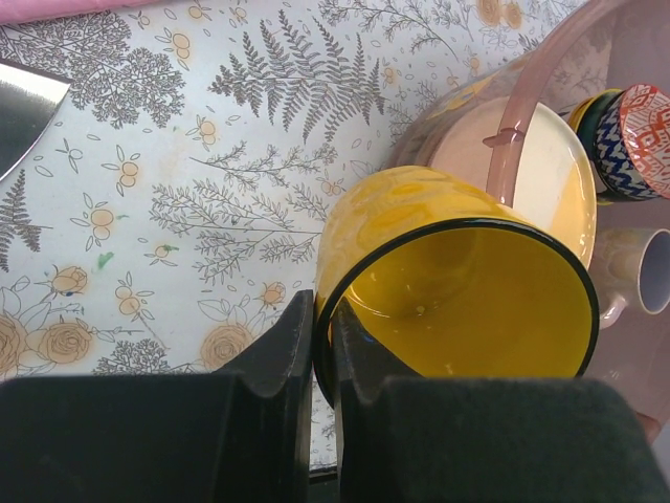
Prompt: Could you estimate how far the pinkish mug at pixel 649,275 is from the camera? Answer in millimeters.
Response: Roughly 406 mm.

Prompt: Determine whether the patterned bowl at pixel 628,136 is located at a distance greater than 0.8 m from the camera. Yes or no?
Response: No

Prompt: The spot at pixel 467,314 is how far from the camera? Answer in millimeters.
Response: Its depth is about 180 mm.

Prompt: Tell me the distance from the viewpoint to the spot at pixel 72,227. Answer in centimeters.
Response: Roughly 25.6 cm from the viewpoint.

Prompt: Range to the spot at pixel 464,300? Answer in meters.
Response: Close to 0.184 m.

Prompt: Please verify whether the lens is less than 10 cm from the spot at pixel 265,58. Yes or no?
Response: No

